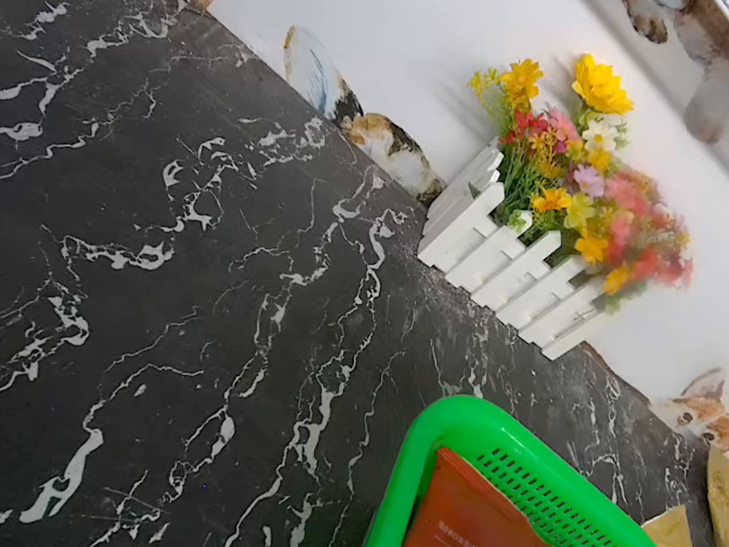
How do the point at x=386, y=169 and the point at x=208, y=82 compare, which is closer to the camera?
the point at x=208, y=82

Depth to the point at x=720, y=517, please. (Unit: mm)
~626 mm

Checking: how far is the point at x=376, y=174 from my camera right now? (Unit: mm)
~612 mm

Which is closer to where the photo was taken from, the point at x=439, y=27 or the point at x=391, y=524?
the point at x=391, y=524

